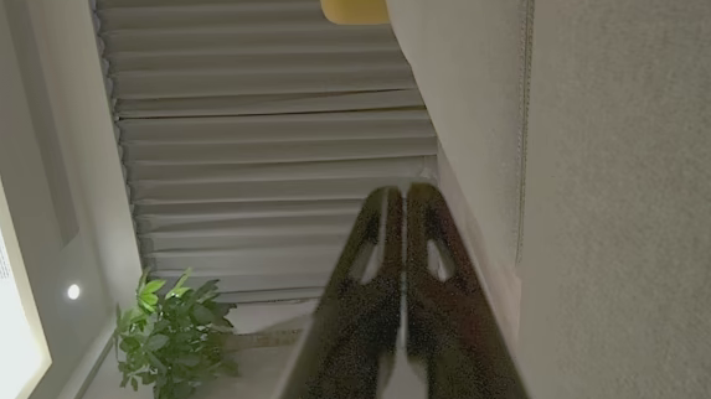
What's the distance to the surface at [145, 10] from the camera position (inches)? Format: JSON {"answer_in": 142.7}
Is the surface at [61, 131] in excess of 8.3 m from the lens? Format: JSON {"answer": false}
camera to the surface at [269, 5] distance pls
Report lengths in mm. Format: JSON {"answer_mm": 3602}
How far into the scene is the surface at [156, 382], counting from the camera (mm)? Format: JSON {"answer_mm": 3481}
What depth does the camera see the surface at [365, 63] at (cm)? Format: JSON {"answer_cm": 373.4}
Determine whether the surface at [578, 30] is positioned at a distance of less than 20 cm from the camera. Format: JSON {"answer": false}
